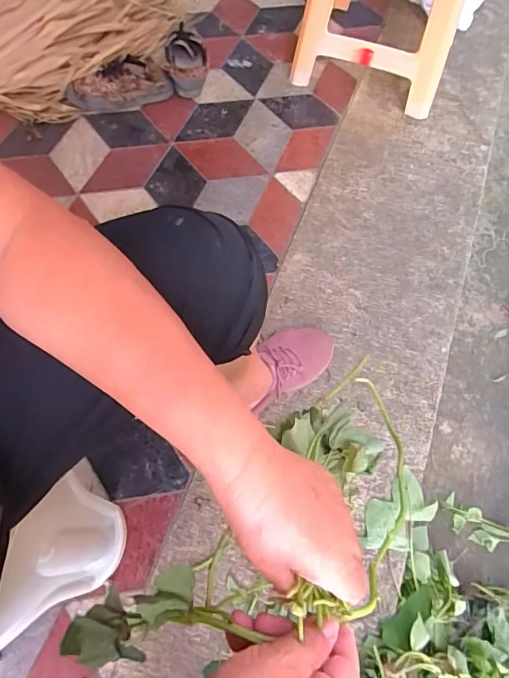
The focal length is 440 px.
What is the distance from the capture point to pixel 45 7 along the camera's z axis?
0.957 meters

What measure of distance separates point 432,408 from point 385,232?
1.134 feet

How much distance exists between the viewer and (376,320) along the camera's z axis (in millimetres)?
798

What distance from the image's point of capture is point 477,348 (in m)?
1.005

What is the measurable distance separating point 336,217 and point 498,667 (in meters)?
0.781

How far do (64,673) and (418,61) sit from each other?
1.206 metres

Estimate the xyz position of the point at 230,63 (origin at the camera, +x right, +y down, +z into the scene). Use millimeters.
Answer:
(-64, -697, 1040)

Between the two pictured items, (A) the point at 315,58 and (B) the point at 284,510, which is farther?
(A) the point at 315,58

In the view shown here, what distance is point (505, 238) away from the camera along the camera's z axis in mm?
1082

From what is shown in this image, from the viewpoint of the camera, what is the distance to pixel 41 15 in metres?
0.965

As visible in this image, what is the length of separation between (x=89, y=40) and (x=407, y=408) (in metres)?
1.078

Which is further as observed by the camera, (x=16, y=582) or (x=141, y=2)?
(x=141, y=2)

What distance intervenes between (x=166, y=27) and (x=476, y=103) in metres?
0.798

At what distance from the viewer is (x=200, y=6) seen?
109.1 centimetres

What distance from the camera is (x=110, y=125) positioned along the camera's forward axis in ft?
3.158

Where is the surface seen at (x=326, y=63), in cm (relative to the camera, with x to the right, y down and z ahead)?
(16.8, -65.6, 98.6)

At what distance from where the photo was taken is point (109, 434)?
710 millimetres

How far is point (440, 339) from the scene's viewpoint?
2.581ft

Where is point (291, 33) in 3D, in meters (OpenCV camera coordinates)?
(0.092, -0.797, 1.072)

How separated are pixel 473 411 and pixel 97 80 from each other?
3.586ft

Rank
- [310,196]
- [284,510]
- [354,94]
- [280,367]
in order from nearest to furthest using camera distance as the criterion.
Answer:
[284,510], [280,367], [310,196], [354,94]

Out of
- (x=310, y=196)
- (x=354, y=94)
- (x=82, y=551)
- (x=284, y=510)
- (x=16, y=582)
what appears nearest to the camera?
(x=284, y=510)

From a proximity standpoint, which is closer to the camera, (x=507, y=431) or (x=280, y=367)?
(x=280, y=367)
